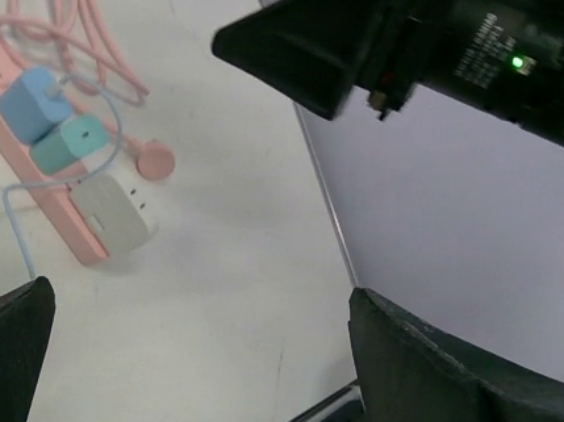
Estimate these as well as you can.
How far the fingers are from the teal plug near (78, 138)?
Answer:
0.269 metres, roughly.
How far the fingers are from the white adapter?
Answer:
0.256 metres, roughly.
